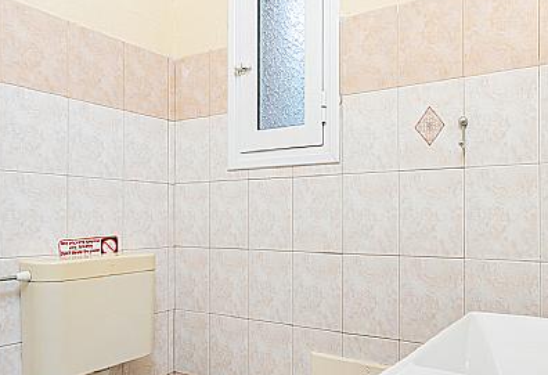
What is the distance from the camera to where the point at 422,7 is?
1.55 m

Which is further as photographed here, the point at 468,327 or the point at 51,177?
the point at 51,177

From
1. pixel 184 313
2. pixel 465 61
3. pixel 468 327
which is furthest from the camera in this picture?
pixel 184 313

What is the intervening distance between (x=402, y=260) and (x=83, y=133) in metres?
1.15

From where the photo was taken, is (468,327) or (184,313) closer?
(468,327)

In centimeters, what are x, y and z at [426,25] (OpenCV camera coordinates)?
(46, -48, 153)

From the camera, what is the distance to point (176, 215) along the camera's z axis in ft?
7.09

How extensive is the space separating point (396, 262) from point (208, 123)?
0.95 meters

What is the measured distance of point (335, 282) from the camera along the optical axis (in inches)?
65.6

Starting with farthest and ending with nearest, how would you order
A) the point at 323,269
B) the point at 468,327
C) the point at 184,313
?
the point at 184,313
the point at 323,269
the point at 468,327

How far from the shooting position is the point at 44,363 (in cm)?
158

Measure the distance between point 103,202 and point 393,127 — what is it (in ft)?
3.41

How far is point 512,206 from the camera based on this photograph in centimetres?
133

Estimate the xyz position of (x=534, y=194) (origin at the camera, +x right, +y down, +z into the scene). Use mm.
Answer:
(694, 16, 1292)

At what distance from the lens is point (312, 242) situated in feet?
5.69

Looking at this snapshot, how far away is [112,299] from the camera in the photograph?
67.9 inches

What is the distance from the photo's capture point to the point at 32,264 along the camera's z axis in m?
1.61

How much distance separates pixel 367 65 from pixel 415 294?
736mm

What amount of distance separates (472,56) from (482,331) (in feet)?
2.52

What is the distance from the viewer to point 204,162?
2.08 m

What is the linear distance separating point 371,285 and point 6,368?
43.6 inches

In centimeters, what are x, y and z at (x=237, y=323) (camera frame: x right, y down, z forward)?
(-13, 51, 193)

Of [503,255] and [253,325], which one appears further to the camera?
[253,325]
